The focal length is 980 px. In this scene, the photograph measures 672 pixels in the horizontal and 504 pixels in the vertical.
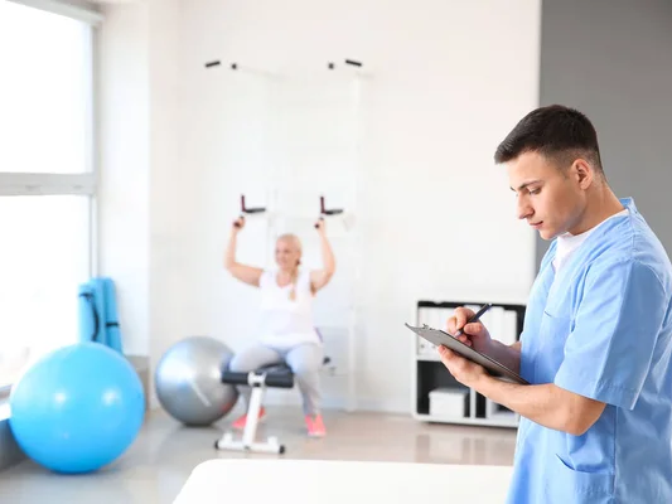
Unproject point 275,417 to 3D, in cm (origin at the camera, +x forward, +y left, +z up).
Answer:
(565, 35, -96)

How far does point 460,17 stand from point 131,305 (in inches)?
99.6

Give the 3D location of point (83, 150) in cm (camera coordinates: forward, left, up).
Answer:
(564, 145, 58)

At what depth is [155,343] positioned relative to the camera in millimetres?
5773

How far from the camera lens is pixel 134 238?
5672 mm

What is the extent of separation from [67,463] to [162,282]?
1698mm

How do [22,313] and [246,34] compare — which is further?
[246,34]

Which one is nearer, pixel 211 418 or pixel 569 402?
pixel 569 402

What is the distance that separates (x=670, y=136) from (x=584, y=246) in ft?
12.6

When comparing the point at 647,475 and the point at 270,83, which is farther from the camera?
the point at 270,83

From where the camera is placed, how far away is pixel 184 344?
16.9 ft

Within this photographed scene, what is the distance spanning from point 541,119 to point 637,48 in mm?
3905

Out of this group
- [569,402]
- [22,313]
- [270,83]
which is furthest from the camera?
[270,83]

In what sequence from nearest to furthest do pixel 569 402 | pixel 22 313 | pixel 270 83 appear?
pixel 569 402 < pixel 22 313 < pixel 270 83

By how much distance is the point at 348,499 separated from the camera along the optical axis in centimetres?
246

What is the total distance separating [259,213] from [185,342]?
38.7 inches

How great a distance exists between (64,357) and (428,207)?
2.36m

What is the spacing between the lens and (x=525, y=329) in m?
2.06

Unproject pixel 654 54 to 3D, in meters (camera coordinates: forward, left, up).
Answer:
(5.37, -1.75, 1.08)

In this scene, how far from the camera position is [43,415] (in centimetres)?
422

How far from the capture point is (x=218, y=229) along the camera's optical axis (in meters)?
6.02

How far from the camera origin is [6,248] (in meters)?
4.84

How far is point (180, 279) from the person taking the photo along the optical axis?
238 inches
